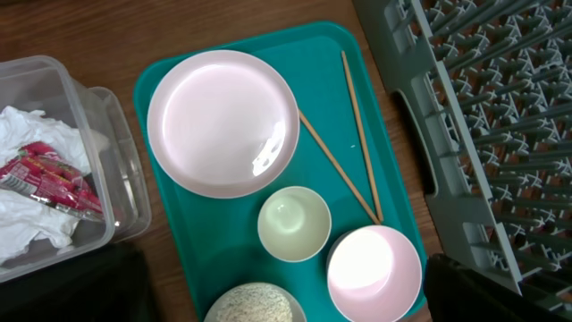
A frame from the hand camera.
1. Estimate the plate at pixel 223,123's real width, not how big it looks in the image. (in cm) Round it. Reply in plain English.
18 cm wide.
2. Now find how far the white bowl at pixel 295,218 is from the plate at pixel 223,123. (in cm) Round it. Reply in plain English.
~15 cm
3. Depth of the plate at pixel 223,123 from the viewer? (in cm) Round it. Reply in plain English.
Looks like 37 cm.
